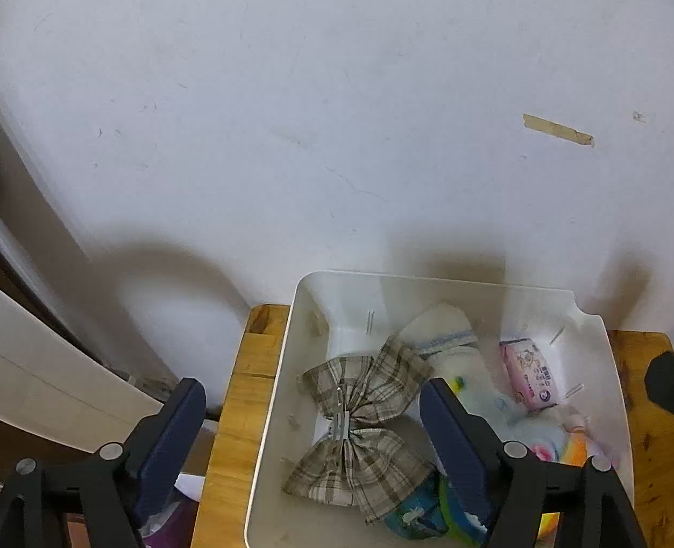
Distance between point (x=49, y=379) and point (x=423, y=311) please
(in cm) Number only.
30.5
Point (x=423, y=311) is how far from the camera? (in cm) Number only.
30.2
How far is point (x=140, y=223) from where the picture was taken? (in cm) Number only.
29.1
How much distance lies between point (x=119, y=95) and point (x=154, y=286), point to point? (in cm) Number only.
24.6
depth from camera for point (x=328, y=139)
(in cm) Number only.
21.5
